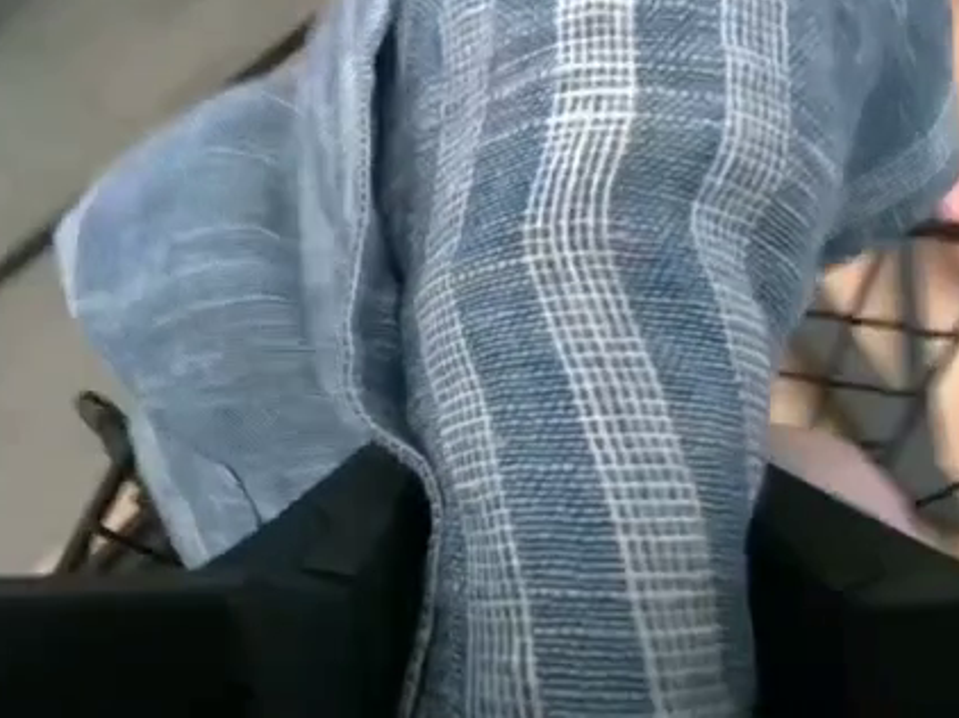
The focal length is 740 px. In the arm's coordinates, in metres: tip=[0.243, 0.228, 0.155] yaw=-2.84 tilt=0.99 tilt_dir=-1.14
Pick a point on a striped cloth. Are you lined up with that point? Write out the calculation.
Striped cloth: at (582, 466)
Where the gripper would land, going straight down: (552, 444)
Error right in the picture ≈ 0.007 m
Error up in the picture ≈ -0.019 m
Picture right, in the arm's axes = (cos(yaw), sin(yaw)) = (cos(-2.84), sin(-2.84)) = (-0.955, -0.297)
Picture up, in the arm's axes = (-sin(yaw), cos(yaw)) = (0.297, -0.955)
Move = error right × picture right + error up × picture up = 0.007 × (-0.955, -0.297) + (-0.019) × (0.297, -0.955) = (-0.012, 0.016) m
Goal = tip + move = (0.243, 0.228) + (-0.012, 0.016) = (0.231, 0.244) m
Length of the move = √((-0.012)² + 0.016²) = 0.02000 m
Lined up (within 0.02 m)? 0.02000 ≥ 0.02, so no
